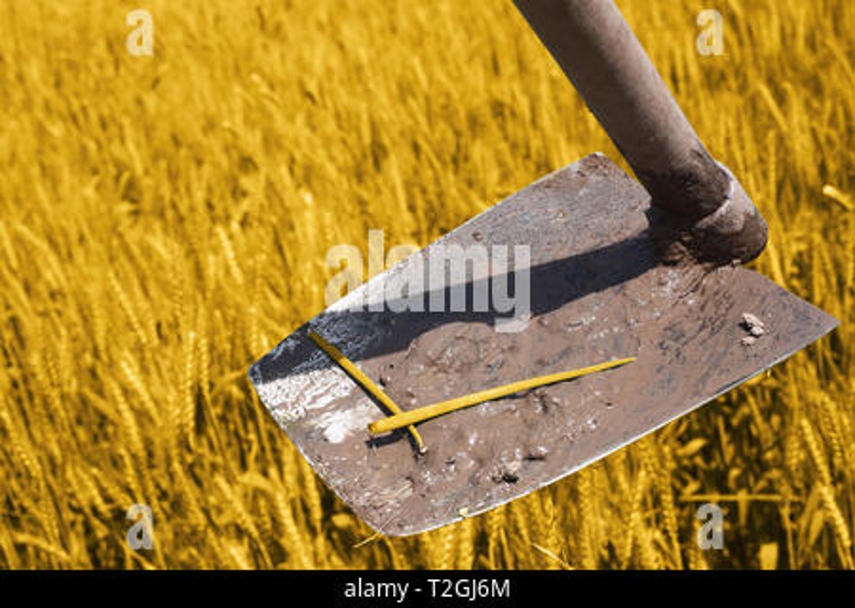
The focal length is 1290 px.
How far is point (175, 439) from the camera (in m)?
0.698
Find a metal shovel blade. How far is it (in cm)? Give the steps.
Position in the image: (491, 348)
Endpoints: (291, 439), (759, 274)
Span in the image = sqrt((759 - 291)**2 + (439 - 274)**2) = 496 px
Actual span ~ 22.8 cm
Distance from the camera = focal length * actual span / span in the image = 1290 * 22.8 / 496 = 59.3 cm
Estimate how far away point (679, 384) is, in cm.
55.9
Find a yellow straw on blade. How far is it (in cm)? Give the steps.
Position in the image: (483, 398)
Endpoints: (369, 428), (635, 358)
Span in the image = sqrt((635 - 369)**2 + (428 - 358)**2) = 275 px
Actual span ~ 12.2 cm
Distance from the camera = focal length * actual span / span in the image = 1290 * 12.2 / 275 = 57.2 cm
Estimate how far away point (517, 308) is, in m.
0.618
